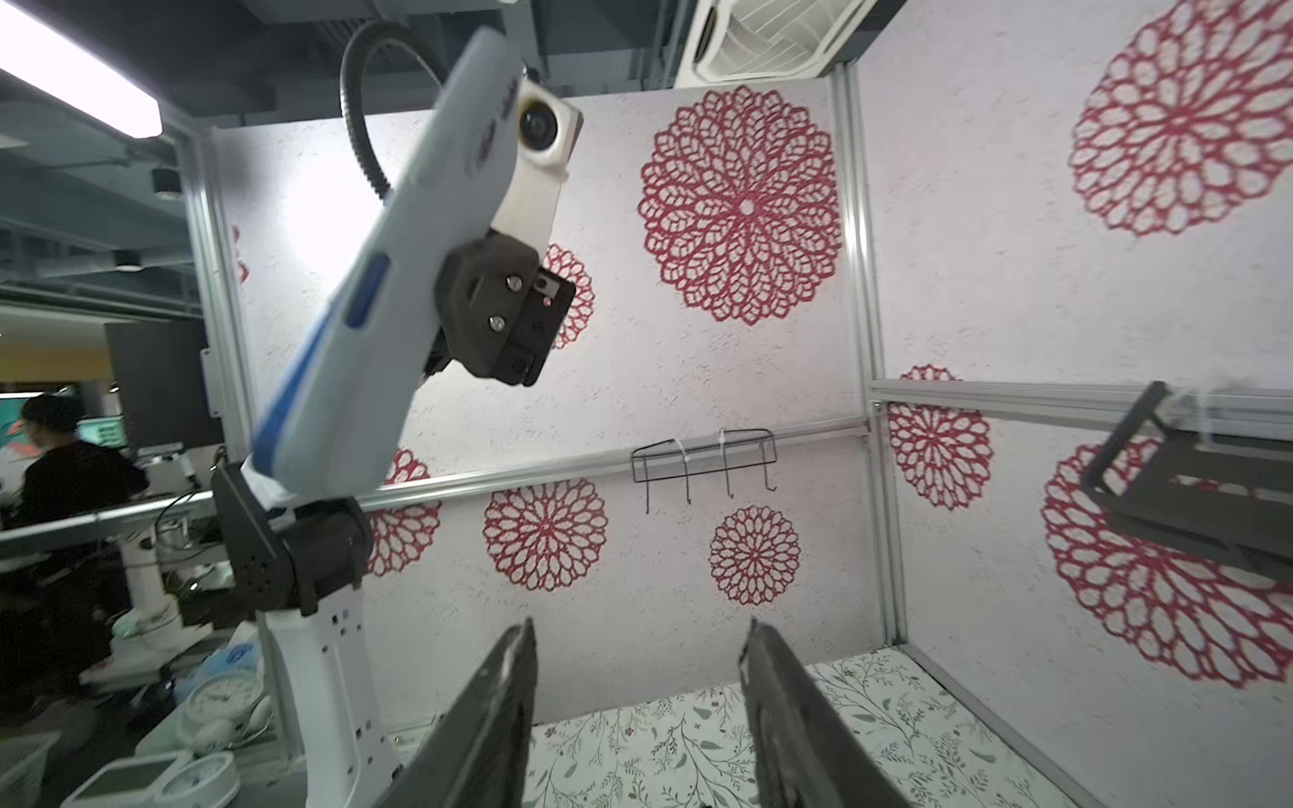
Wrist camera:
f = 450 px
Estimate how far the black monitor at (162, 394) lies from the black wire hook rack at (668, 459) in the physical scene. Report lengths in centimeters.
Looks like 85.4cm.
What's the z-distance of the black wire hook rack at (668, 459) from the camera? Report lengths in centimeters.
I'd say 76.6cm.
